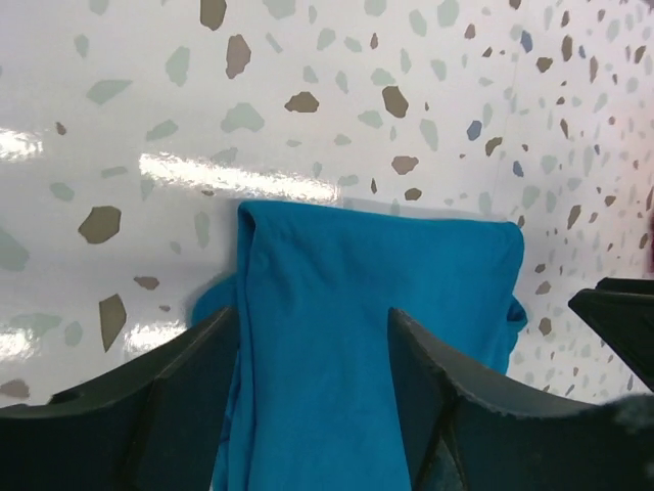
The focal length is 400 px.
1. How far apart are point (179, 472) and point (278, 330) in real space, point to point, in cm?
13 cm
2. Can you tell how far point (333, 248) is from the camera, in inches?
9 in
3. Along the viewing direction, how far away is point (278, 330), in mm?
214 mm
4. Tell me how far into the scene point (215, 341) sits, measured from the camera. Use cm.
11 cm
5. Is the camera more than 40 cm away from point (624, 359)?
no
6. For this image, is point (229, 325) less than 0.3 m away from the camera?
yes
